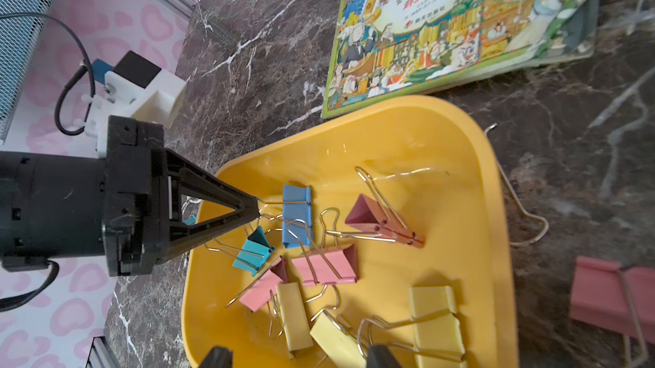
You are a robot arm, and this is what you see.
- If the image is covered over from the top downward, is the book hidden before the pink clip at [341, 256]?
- yes
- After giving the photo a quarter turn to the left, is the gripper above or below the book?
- below
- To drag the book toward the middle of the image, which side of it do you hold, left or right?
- left
